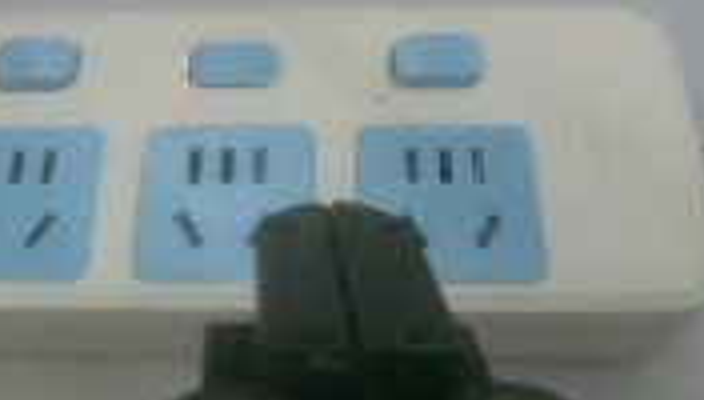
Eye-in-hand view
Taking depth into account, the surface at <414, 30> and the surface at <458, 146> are 1.2in apart.
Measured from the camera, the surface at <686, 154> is 7.0in away.
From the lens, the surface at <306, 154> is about 6.8in away.
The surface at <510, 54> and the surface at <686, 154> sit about 1.6in from each other.
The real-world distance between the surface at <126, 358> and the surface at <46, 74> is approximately 2.4in.
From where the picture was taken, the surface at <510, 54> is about 7.4in away.
